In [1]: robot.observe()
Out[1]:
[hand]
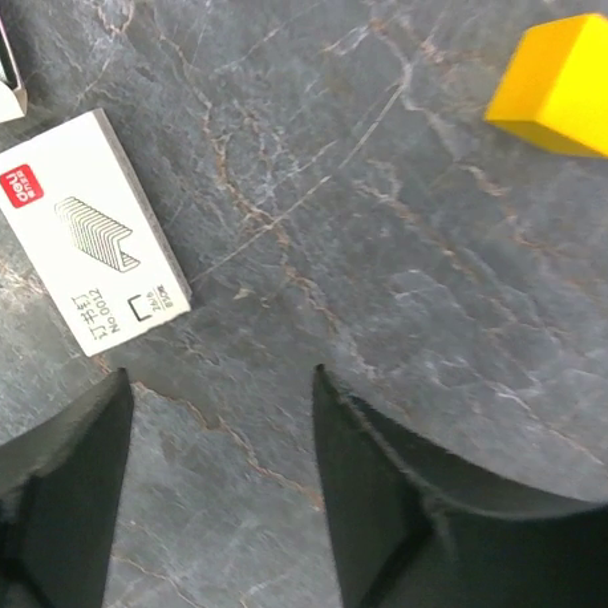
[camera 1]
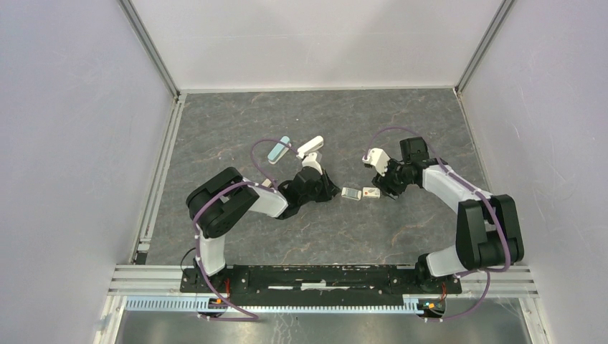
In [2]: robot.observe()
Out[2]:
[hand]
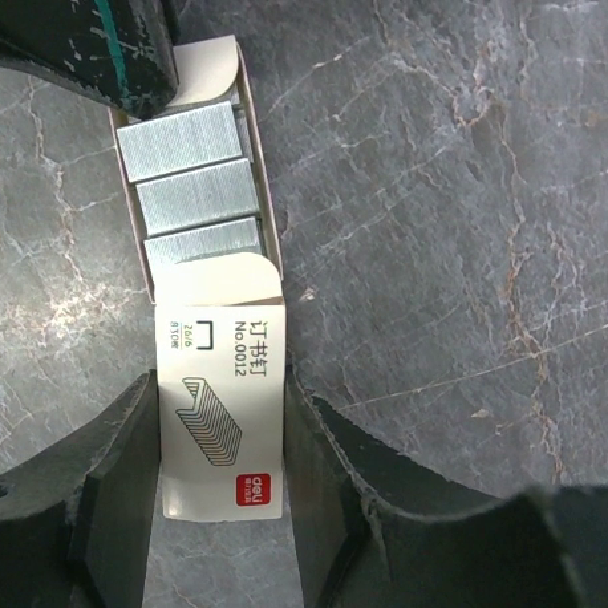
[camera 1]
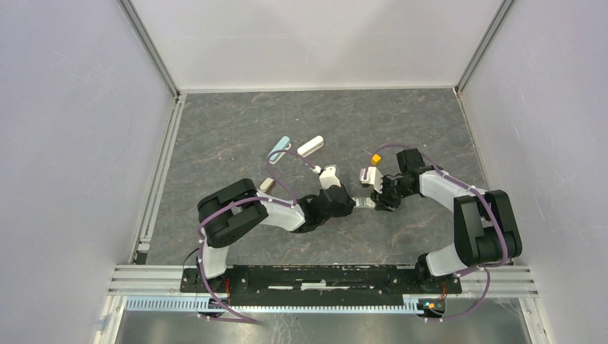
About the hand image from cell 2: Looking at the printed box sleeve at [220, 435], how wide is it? Around 29mm
